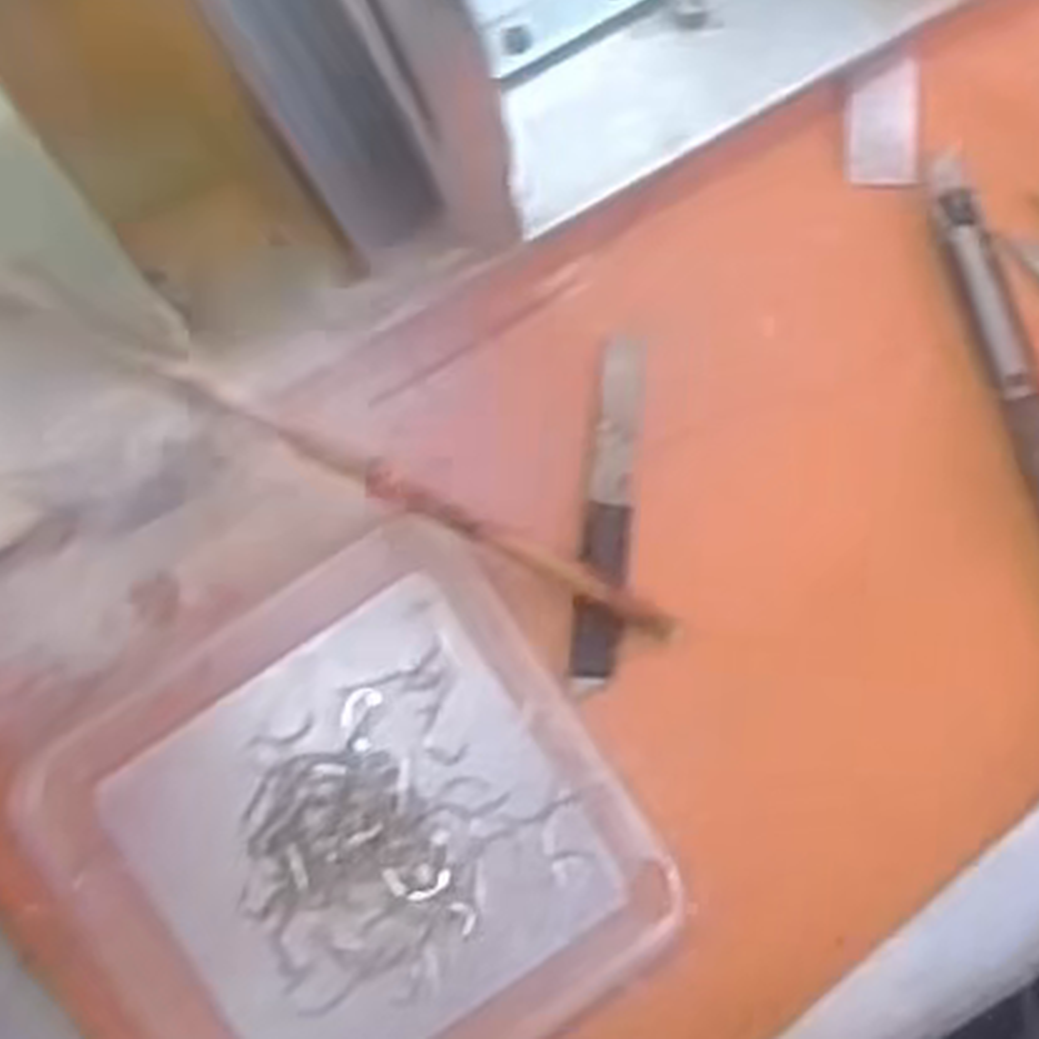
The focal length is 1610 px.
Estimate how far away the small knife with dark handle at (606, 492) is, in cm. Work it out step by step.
Edges: (625, 334), (592, 689)
Actual size ~ 7.9 cm
Size in the image = sqrt((625 - 592)**2 + (689 - 334)**2) = 357 px
Distance = focal length * actual size / size in the image = 1610 * 7.9 / 357 = 35.6 cm
